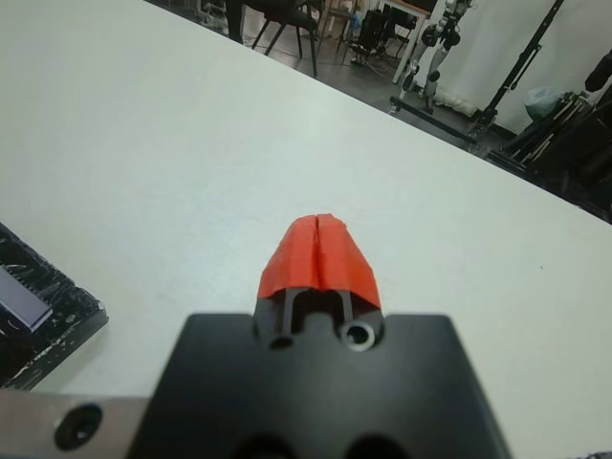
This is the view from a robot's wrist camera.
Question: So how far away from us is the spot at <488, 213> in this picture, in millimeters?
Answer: 368

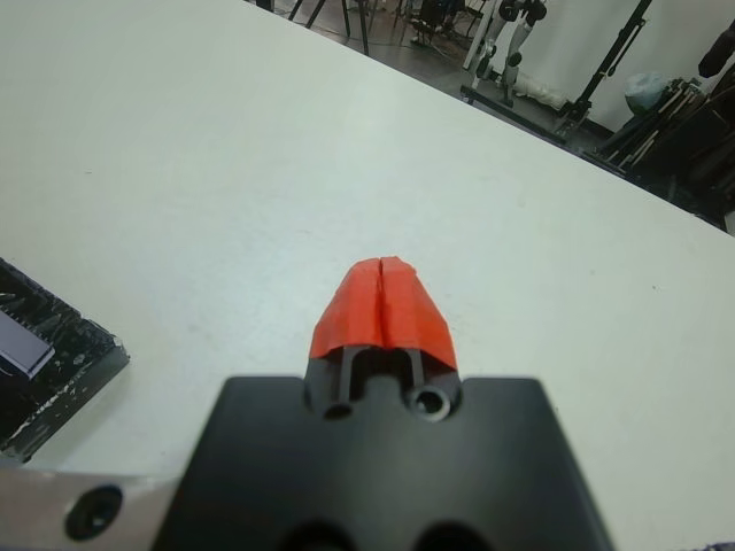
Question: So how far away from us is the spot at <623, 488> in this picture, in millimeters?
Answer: 181

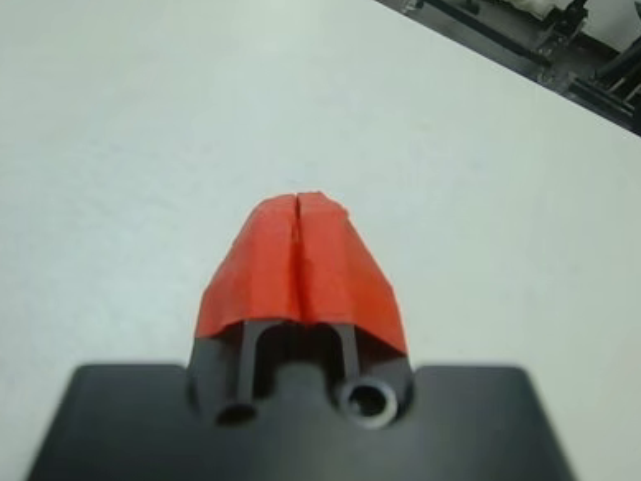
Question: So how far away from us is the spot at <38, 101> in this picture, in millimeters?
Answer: 261

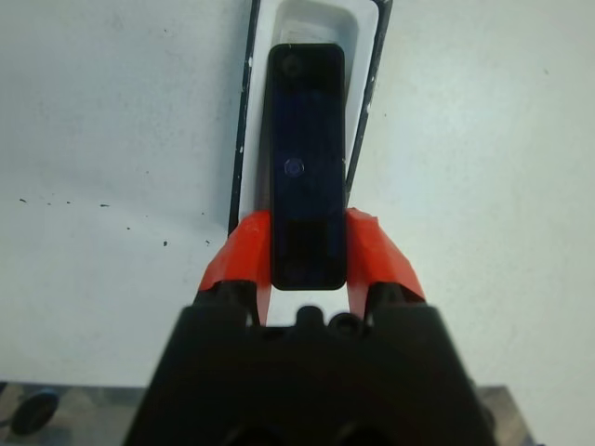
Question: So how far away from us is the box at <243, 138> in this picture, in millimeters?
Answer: 112

